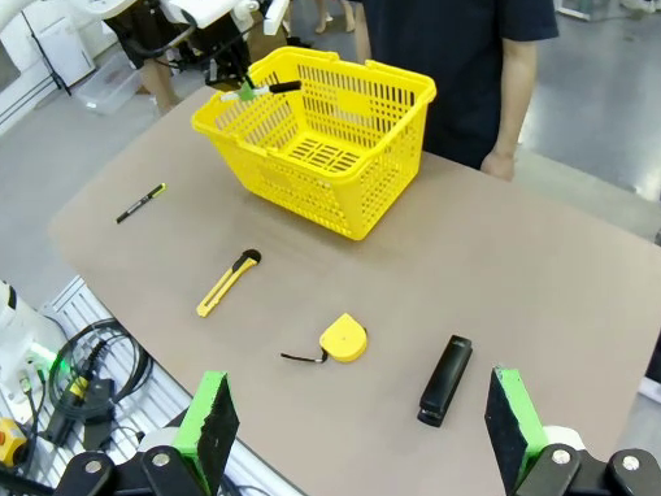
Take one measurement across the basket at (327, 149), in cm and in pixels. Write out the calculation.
Physical size ≈ 28.0 cm
Opposite edges: (278, 205), (344, 61)
Size in pixels = √((344 − 278)² + (205 − 61)²) = 158 px
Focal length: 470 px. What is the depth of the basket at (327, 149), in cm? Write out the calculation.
Depth = focal length × physical size / size in pixels = 470 × 28.0 / 158 = 83.3 cm
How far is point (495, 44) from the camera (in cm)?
85.9
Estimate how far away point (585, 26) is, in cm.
285.2
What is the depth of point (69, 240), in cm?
90.9
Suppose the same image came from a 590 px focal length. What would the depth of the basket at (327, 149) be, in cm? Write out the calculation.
Depth = focal length × physical size / size in pixels = 590 × 28.0 / 158 = 104.6 cm
